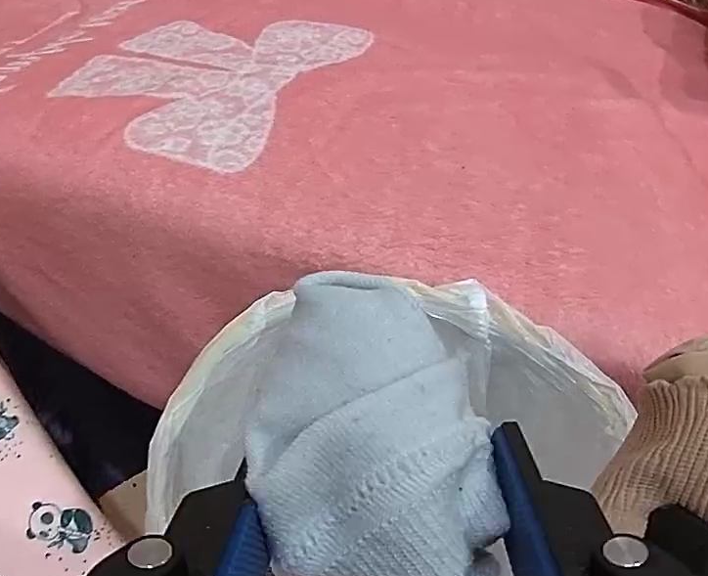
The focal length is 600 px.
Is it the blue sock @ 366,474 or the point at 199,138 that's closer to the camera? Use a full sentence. From the camera's viewpoint, the closer of the blue sock @ 366,474 and the point at 199,138 is the blue sock @ 366,474.
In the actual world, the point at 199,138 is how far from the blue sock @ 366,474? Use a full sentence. From the point at 199,138 to the blue sock @ 366,474 it is 36.0 centimetres.
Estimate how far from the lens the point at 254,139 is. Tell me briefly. The point at 254,139 sits 41.3 centimetres from the camera.
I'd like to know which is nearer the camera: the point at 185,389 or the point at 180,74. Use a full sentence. Of the point at 185,389 and the point at 180,74, the shallower in depth is the point at 185,389.
